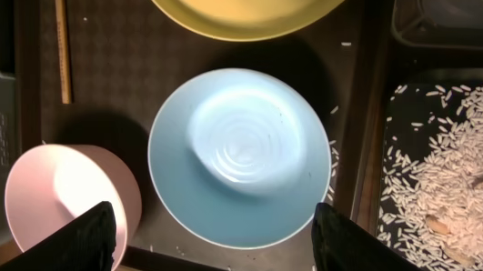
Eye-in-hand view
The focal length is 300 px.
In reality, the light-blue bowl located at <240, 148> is 5 inches wide.
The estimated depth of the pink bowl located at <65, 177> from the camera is 11 inches.
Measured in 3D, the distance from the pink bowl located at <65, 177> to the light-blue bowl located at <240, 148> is 7 inches.
